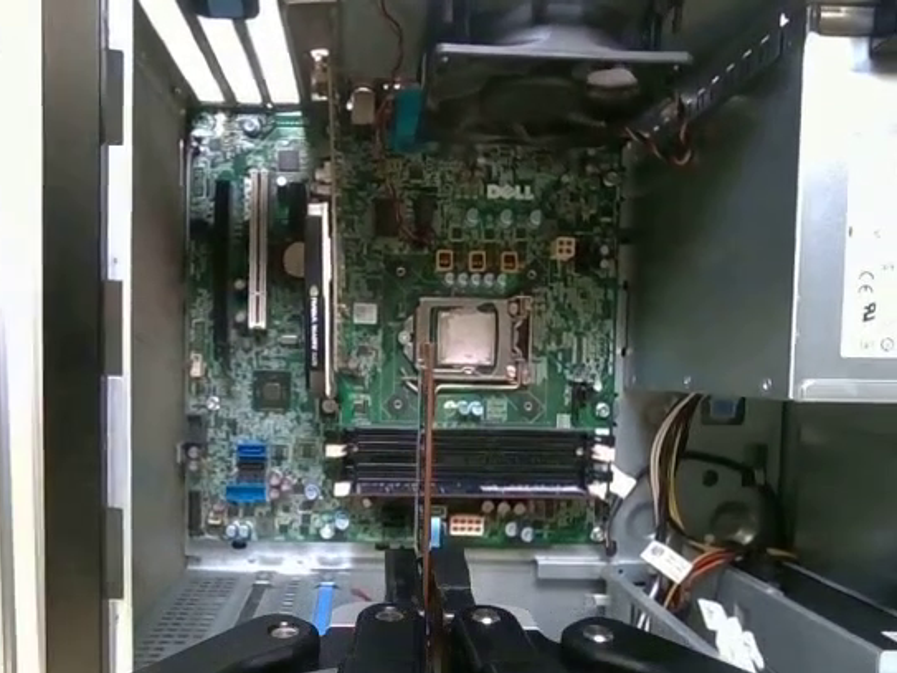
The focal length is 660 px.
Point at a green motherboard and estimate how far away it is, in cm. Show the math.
Location: (476, 252)
Edges: (186, 326), (614, 340)
Size in the image = sqrt((614 - 186)^2 + (340 - 326)^2) = 428 px
Real size ≈ 24.5 cm
Depth = focal length * real size / size in the image = 660 * 24.5 / 428 = 37.8 cm
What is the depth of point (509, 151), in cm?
36.9
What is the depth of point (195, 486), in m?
0.374
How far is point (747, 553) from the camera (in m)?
0.334
